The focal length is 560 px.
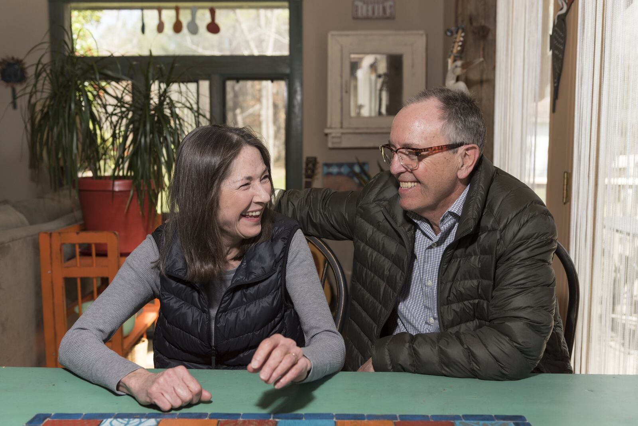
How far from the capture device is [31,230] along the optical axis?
260cm

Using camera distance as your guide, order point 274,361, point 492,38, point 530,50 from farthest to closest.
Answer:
1. point 492,38
2. point 530,50
3. point 274,361

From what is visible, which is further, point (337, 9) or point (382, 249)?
point (337, 9)

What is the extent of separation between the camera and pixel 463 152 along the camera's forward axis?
4.88 feet

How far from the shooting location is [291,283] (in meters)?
1.37

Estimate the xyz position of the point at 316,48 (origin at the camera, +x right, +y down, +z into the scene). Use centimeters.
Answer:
(-2, -141, 477)

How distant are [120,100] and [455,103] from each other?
5.88 ft

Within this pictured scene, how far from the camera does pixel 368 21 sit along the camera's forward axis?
4758 millimetres

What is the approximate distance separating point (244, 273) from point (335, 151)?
3555mm

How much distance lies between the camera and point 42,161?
267 cm

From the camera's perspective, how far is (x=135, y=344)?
345 cm

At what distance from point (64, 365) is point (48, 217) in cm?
206

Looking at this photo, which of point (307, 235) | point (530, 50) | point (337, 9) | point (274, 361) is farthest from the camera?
point (337, 9)

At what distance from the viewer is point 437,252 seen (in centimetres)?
152

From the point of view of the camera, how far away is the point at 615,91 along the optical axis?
5.16ft

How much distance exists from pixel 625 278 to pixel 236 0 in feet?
13.3

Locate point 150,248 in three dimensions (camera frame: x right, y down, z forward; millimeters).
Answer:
(-419, 89, 1382)

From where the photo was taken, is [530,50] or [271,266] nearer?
[271,266]

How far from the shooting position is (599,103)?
170 centimetres

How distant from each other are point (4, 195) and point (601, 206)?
190 inches

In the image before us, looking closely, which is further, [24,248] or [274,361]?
[24,248]

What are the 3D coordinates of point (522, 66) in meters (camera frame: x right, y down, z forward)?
(0.88, -0.64, 2.42)

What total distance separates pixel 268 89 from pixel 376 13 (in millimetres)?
1138
